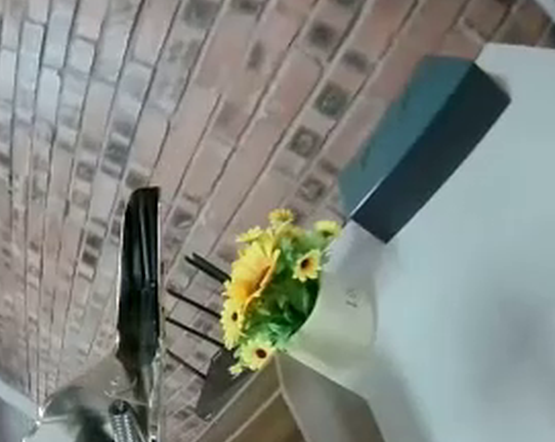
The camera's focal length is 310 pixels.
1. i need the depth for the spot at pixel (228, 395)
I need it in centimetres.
It's roughly 48.7 cm from the lens.
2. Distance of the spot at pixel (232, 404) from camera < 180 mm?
no
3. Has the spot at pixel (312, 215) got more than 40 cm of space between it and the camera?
yes
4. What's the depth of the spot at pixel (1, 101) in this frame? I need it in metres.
Around 0.516 m.
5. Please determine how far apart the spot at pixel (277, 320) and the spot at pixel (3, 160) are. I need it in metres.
I'd say 0.757 m.
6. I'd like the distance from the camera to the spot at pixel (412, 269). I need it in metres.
It's about 0.366 m away.
